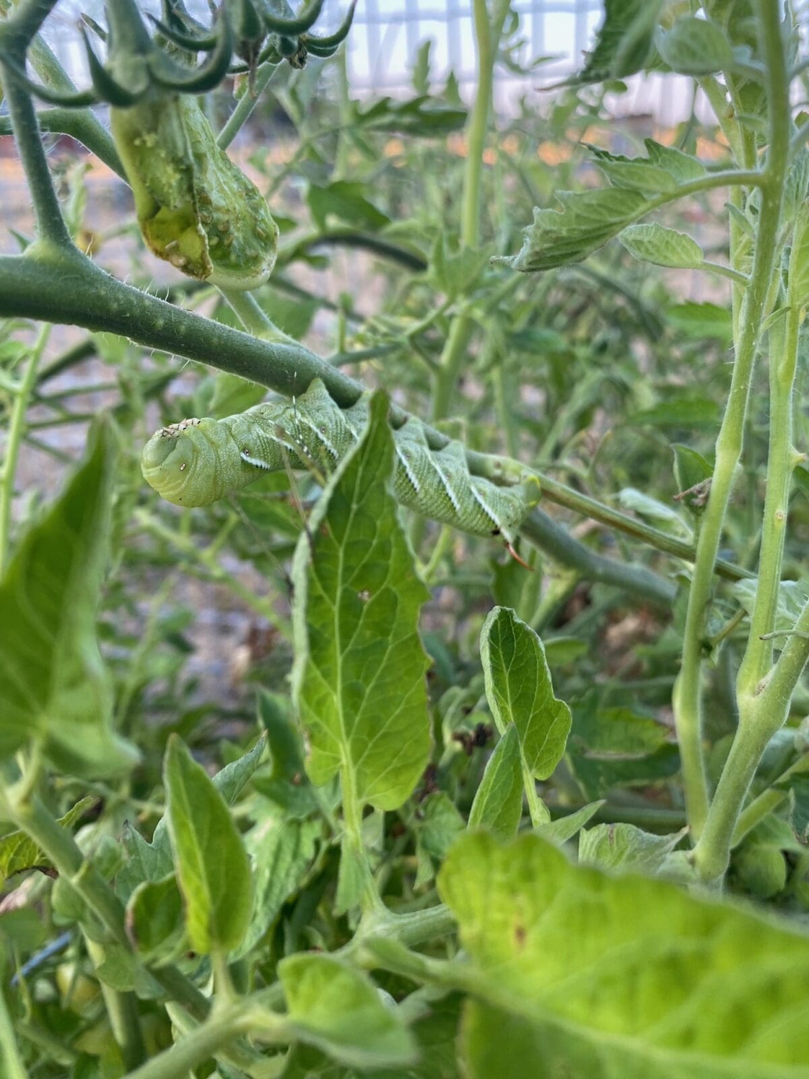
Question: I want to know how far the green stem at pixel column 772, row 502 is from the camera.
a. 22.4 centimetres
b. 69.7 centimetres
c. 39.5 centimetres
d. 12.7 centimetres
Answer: a

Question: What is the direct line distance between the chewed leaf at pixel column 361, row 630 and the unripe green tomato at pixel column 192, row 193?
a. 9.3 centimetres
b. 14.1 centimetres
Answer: a

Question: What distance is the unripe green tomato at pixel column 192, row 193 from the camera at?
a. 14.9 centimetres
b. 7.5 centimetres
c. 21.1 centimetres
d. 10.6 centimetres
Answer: c

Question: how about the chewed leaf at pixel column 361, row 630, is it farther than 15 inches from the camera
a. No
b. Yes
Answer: a

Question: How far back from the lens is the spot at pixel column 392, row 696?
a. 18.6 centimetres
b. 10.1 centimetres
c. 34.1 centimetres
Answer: a

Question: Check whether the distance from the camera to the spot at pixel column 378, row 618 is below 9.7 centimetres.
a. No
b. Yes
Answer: a

